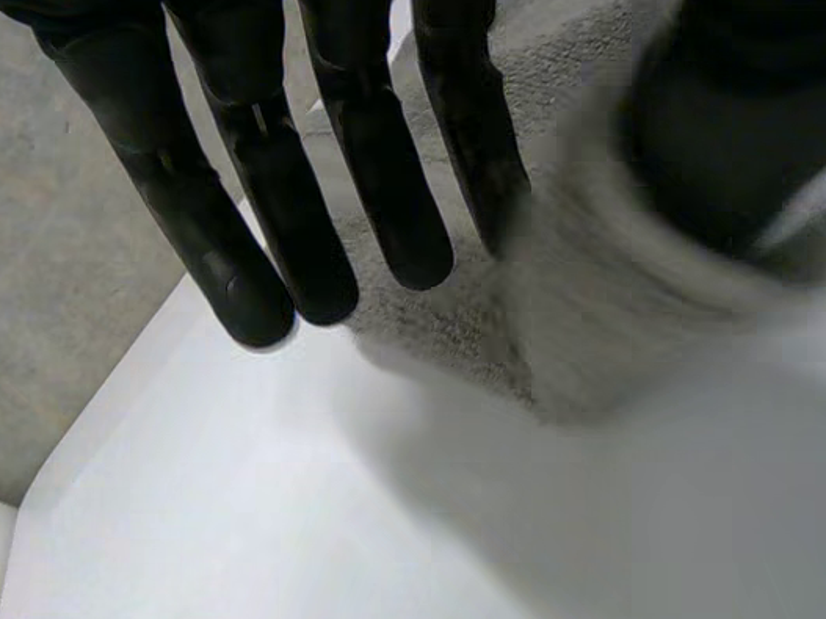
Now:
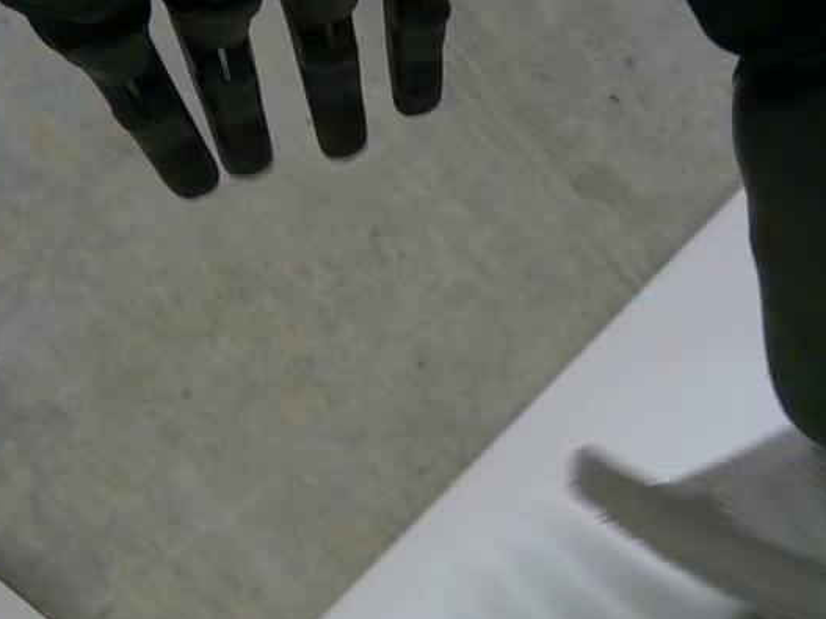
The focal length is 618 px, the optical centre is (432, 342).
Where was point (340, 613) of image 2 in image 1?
[117, 372]
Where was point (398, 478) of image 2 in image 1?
[151, 248]
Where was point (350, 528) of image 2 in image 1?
[112, 300]
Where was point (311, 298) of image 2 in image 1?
[7, 68]
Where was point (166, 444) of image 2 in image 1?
out of view
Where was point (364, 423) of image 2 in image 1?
[102, 198]
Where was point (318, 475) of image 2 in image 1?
[66, 253]
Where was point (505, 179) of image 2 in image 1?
out of view
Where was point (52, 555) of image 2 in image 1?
out of view
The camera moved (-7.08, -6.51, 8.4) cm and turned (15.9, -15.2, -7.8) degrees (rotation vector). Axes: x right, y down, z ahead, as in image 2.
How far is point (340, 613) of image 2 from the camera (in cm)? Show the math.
Same point in image 1: (117, 372)
Lens distortion: small
Corrected for the turn = (117, 372) rotated by (-15.9, 15.2, 7.8) degrees = (282, 509)
Parallax in y = 509 - 613 = -104 px
Pixels from centre = 509 - 342 = 167 px
Depth = (focal length · move down - pixels from centre · move ahead) / parallax = (618 · (-6.51) - 167 · 8.4) / (-104) = (-4023.18 - 1402.8) / (-104) = -5425.98 / (-104) = 52.2 cm
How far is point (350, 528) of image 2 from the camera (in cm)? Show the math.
Same point in image 1: (112, 300)
Lens distortion: small
Corrected for the turn = (112, 300) rotated by (-15.9, 15.2, 7.8) degrees = (293, 440)
Parallax in y = 440 - 528 = -88 px
Pixels from centre = 440 - 342 = 98 px
Depth = (focal length · move down - pixels from centre · move ahead) / parallax = (618 · (-6.51) - 98 · 8.4) / (-88) = (-4023.18 - 823.2) / (-88) = -4846.38 / (-88) = 55.1 cm
